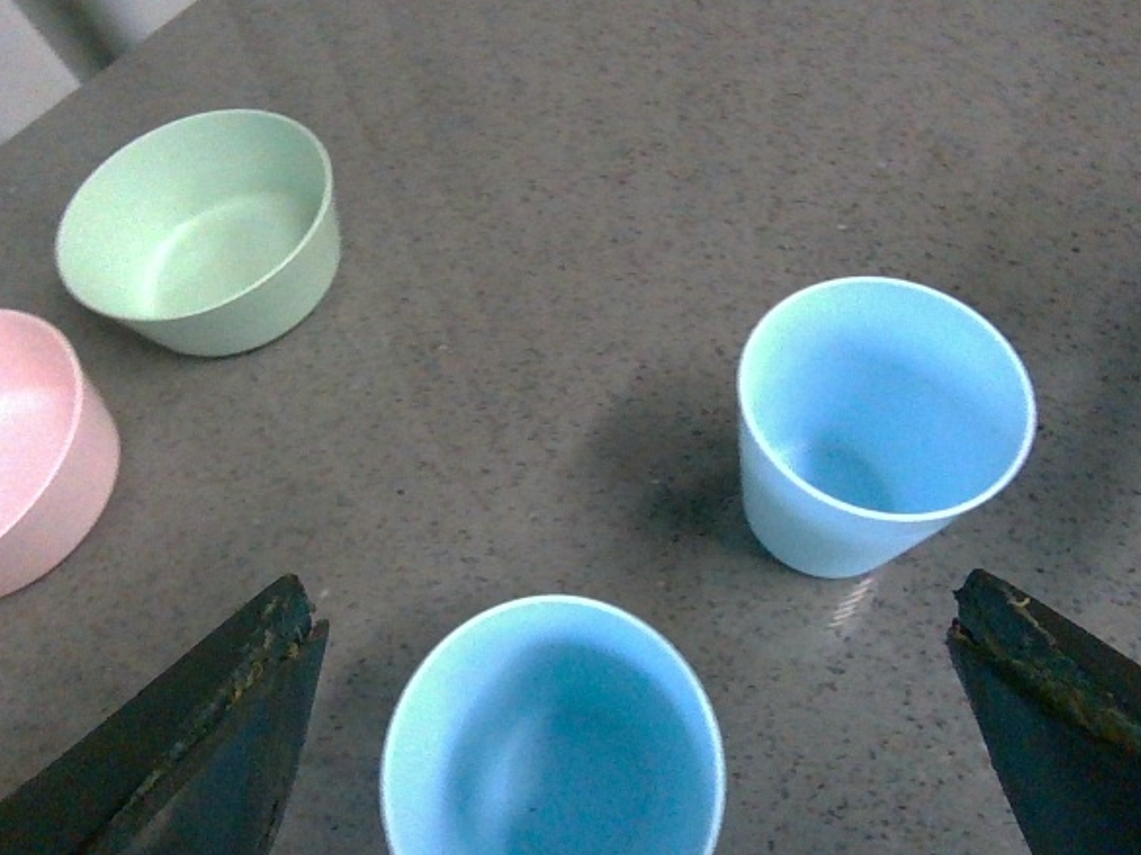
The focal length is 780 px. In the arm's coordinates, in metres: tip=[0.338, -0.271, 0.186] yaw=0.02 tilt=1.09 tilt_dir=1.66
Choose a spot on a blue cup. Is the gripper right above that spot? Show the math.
Blue cup: pixel (555, 741)
Spot straight below the gripper: (631, 766)
Error right in the image ≈ -0.023 m
Error up in the image ≈ 0.007 m
Image right, in the arm's axes = (cos(yaw), sin(yaw)) = (cos(0.02), sin(0.02)) = (1.000, 0.020)
Image up, in the arm's axes = (-sin(yaw), cos(yaw)) = (-0.020, 1.000)
Move = error right × image right + error up × image up = -0.023 × (1.000, 0.020) + 0.007 × (-0.020, 1.000) = (-0.023, 0.007) m
Goal = tip + move = (0.338, -0.271) + (-0.023, 0.007) = (0.315, -0.264) m
Length of the move = √((-0.023)² + 0.007²) = 0.024 m
Lined up (within 0.02 m)? 0.024 ≥ 0.02, so no
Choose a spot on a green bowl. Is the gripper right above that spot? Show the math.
Green bowl: pixel (201, 238)
Spot straight below the gripper: (631, 766)
Error right in the image ≈ -0.191 m
Error up in the image ≈ 0.230 m
Image right, in the arm's axes = (cos(yaw), sin(yaw)) = (cos(0.02), sin(0.02)) = (1.000, 0.020)
Image up, in the arm's axes = (-sin(yaw), cos(yaw)) = (-0.020, 1.000)
Move = error right × image right + error up × image up = -0.191 × (1.000, 0.020) + 0.230 × (-0.020, 1.000) = (-0.196, 0.226) m
Goal = tip + move = (0.338, -0.271) + (-0.196, 0.226) = (0.142, -0.045) m
Length of the move = √((-0.196)² + 0.226²) = 0.299 m
Lined up (within 0.02 m)? 0.299 ≥ 0.02, so no
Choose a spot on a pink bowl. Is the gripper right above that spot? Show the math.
Pink bowl: pixel (24, 448)
Spot straight below the gripper: (631, 766)
Error right in the image ≈ -0.246 m
Error up in the image ≈ 0.122 m
Image right, in the arm's axes = (cos(yaw), sin(yaw)) = (cos(0.02), sin(0.02)) = (1.000, 0.020)
Image up, in the arm's axes = (-sin(yaw), cos(yaw)) = (-0.020, 1.000)
Move = error right × image right + error up × image up = -0.246 × (1.000, 0.020) + 0.122 × (-0.020, 1.000) = (-0.248, 0.117) m
Goal = tip + move = (0.338, -0.271) + (-0.248, 0.117) = (0.090, -0.154) m
Length of the move = √((-0.248)² + 0.117²) = 0.274 m
Lined up (within 0.02 m)? 0.274 ≥ 0.02, so no
